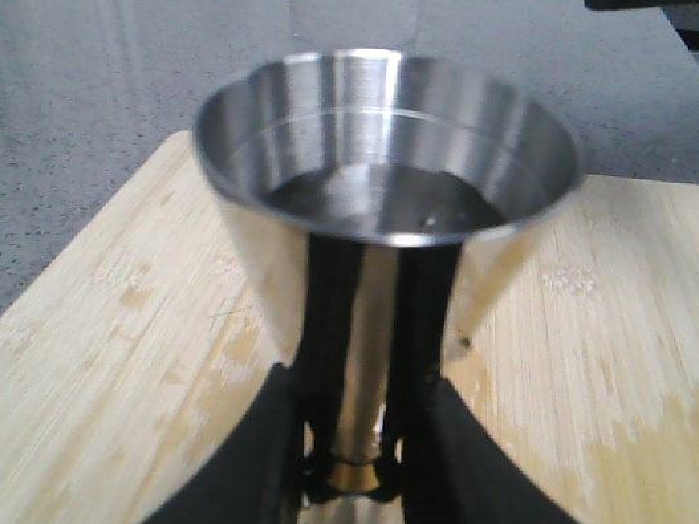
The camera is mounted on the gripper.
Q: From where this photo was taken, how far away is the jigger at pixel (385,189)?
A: Approx. 103mm.
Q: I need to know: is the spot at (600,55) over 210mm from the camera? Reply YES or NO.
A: YES.
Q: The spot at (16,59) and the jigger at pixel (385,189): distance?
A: Approx. 437mm.
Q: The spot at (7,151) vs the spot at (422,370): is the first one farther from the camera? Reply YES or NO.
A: YES.
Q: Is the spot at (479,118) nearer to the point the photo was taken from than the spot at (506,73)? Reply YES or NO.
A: YES.
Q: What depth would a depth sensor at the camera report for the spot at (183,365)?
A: Approx. 203mm.
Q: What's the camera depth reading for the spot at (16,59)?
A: Approx. 449mm.
